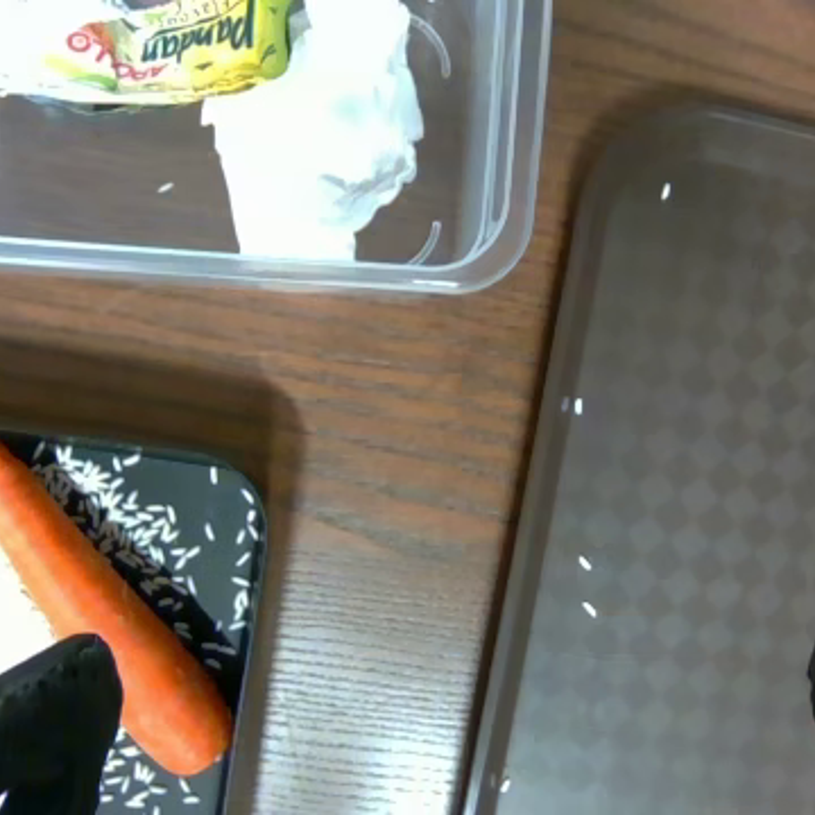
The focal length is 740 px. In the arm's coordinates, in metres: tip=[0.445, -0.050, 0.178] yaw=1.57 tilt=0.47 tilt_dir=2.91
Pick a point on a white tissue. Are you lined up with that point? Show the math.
White tissue: pixel (318, 132)
Where the gripper would land: (406, 497)
Gap right in the image ≈ -0.032 m
Gap up in the image ≈ 0.126 m
Image right, in the arm's axes = (cos(yaw), sin(yaw)) = (cos(1.57), sin(1.57)) = (0.001, 1.000)
Image up, in the arm's axes = (-sin(yaw), cos(yaw)) = (-1.000, 0.001)
Move = gap right × image right + gap up × image up = -0.032 × (0.001, 1.000) + 0.126 × (-1.000, 0.001) = (-0.126, -0.032) m
Goal = tip + move = (0.445, -0.050) + (-0.126, -0.032) = (0.319, -0.082) m
Length of the move = √((-0.126)² + (-0.032)²) = 0.130 m
Lined up (within 0.02 m)? 0.130 ≥ 0.02, so no
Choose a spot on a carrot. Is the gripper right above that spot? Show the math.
Carrot: pixel (173, 716)
Where the gripper would land: (406, 497)
Gap right in the image ≈ -0.079 m
Gap up in the image ≈ -0.071 m
Image right, in the arm's axes = (cos(yaw), sin(yaw)) = (cos(1.57), sin(1.57)) = (0.001, 1.000)
Image up, in the arm's axes = (-sin(yaw), cos(yaw)) = (-1.000, 0.001)
Move = gap right × image right + gap up × image up = -0.079 × (0.001, 1.000) + (-0.071) × (-1.000, 0.001) = (0.071, -0.079) m
Goal = tip + move = (0.445, -0.050) + (0.071, -0.079) = (0.516, -0.129) m
Length of the move = √(0.071² + (-0.079)²) = 0.106 m
Lined up (within 0.02 m)? 0.106 ≥ 0.02, so no
